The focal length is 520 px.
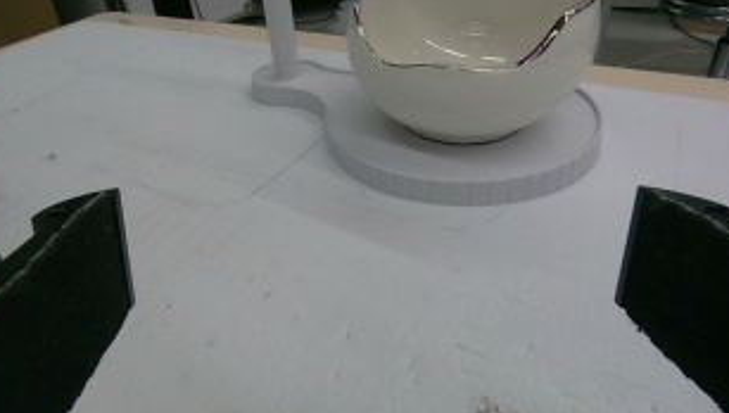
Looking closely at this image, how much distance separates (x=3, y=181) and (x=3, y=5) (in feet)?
4.446

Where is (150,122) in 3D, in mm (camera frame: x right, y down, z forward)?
(-162, -64, 377)

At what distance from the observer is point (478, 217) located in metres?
0.266

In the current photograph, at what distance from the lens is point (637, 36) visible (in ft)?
7.189

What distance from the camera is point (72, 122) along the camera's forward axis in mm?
385

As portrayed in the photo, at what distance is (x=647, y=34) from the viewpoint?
2.216 m

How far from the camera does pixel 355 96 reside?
0.359 metres

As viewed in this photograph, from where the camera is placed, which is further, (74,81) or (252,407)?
(74,81)

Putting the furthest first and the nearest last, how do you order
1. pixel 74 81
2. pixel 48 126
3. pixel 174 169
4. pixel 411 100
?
1. pixel 74 81
2. pixel 48 126
3. pixel 174 169
4. pixel 411 100

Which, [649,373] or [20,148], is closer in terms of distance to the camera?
[649,373]

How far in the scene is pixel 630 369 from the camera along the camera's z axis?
0.192 m

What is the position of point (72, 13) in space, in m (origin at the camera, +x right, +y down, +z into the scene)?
(-1.108, -0.735, 1.831)

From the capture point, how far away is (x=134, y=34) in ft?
1.870

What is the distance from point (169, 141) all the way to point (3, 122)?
0.169 meters

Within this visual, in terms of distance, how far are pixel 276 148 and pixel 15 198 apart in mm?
166

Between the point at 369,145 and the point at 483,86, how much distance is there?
0.262 feet

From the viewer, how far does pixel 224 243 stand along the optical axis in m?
0.258

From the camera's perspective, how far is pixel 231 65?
18.32 inches

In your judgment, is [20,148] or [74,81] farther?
[74,81]

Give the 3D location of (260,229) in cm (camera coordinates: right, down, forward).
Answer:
(-5.5, 1.2, 26.6)

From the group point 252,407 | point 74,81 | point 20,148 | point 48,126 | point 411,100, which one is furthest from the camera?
point 74,81

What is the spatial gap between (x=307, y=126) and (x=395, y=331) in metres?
0.188

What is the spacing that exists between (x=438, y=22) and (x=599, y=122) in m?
0.110
